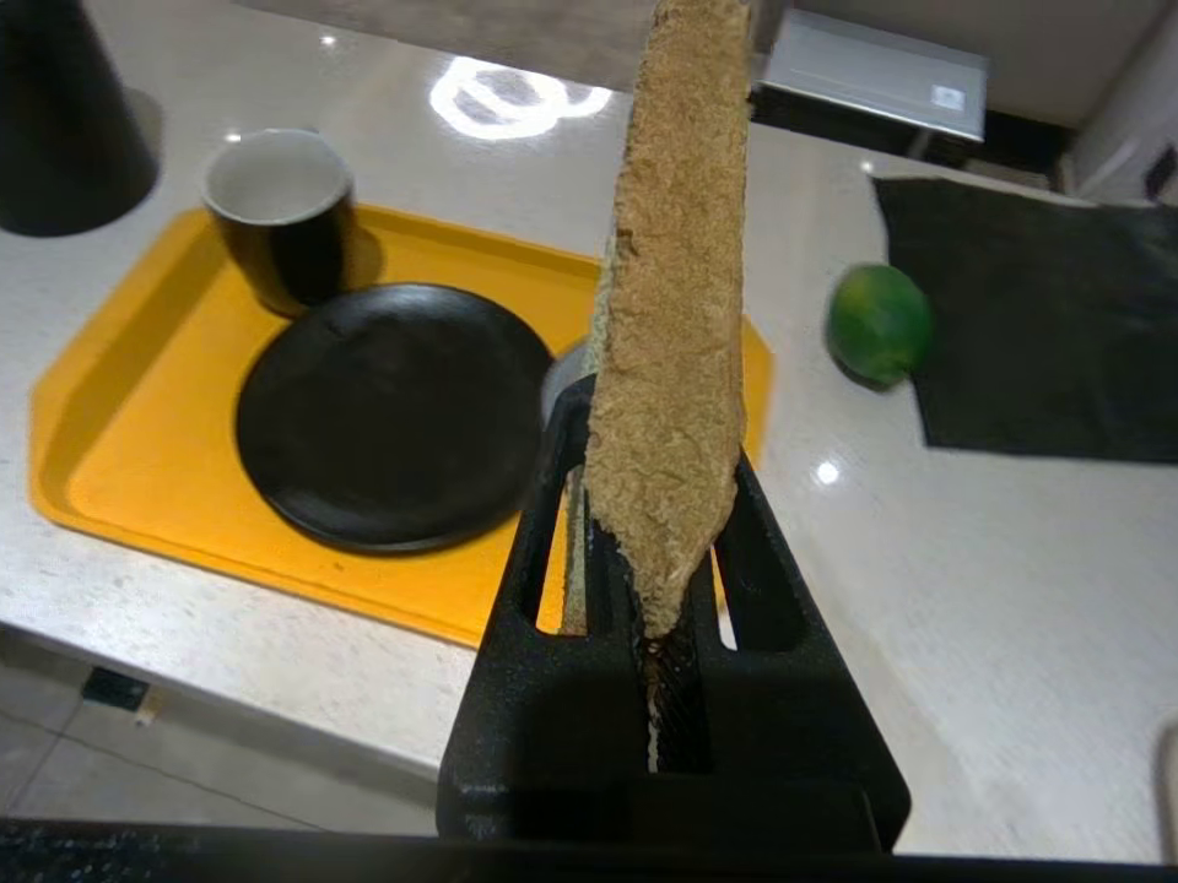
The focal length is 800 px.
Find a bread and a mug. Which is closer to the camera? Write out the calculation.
Bread: pixel (666, 424), depth ≈ 8.6 cm
Mug: pixel (279, 179), depth ≈ 52.2 cm
Compare the depths: 8.6 < 52.2
Closer to the camera: bread
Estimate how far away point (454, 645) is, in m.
0.434
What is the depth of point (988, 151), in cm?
210.6
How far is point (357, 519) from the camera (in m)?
0.456
